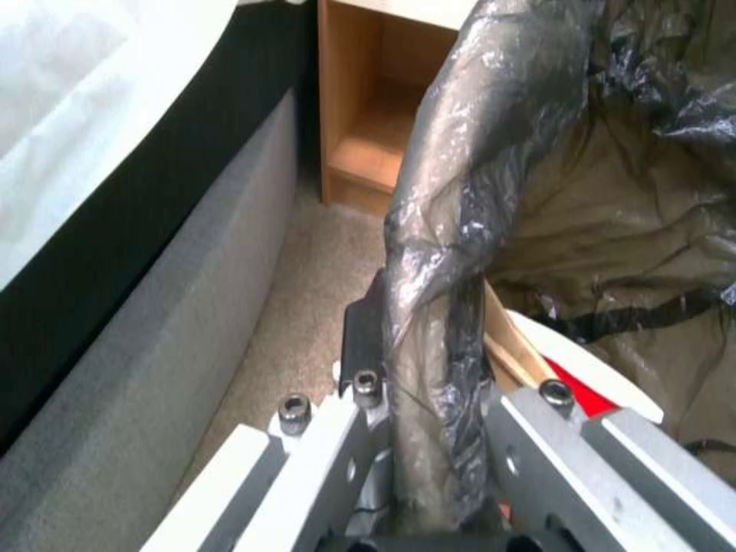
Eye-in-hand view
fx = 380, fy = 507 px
Input: Is the separation between the spot at x=344, y=256 and the camera under 40 centimeters? Return JSON.
Output: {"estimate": false}
Input: Is the separation between the spot at x=136, y=315 and the camera under 40 centimeters? Return JSON.
Output: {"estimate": true}
Input: Is the separation between the spot at x=252, y=343 and the camera under 80 centimeters? Return JSON.
Output: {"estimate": true}
Input: Is the separation between the spot at x=301, y=319 and the camera under 30 centimeters? Return JSON.
Output: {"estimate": false}
Input: Is the separation between the spot at x=196, y=450 and the camera under 20 centimeters? Return JSON.
Output: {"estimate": false}
Input: Is the separation between the spot at x=47, y=473 and the camera under 14 centimeters? Return JSON.
Output: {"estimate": false}
Input: Are the camera and the spot at x=82, y=402 separated by more than 20 centimeters? Return JSON.
Output: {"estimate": true}
